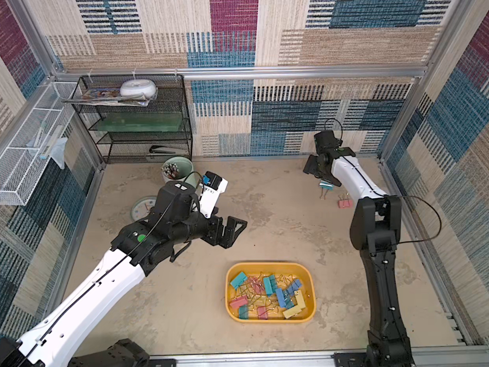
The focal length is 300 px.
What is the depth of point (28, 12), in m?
0.803
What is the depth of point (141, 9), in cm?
81.6
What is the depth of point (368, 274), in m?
0.694
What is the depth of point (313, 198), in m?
1.113
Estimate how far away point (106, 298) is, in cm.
44.8
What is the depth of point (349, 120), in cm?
113.9
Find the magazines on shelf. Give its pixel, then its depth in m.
(90, 96), 0.927 m
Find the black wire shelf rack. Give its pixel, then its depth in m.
(131, 118), 1.011 m
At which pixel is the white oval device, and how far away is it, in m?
(134, 88), 0.905 m
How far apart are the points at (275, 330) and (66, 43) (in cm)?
102.2
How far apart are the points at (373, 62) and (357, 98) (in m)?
0.138
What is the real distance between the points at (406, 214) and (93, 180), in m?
1.227
